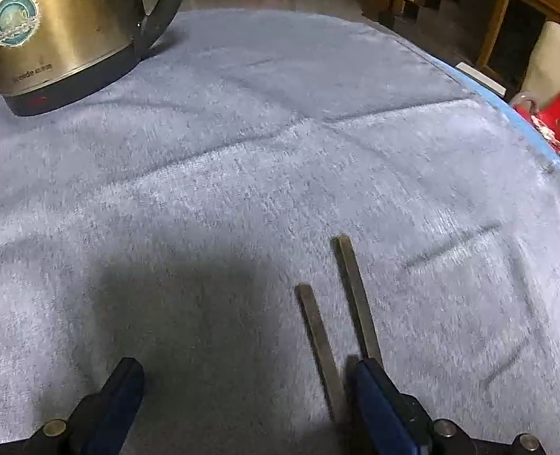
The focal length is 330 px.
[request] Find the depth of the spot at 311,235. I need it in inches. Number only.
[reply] 6.1
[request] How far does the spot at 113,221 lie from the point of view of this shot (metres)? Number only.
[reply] 0.152
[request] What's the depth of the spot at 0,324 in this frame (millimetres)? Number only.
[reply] 111
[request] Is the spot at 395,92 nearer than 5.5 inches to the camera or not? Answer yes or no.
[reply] no
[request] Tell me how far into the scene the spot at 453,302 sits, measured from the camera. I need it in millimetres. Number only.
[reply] 138
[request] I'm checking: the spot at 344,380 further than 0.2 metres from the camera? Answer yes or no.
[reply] no
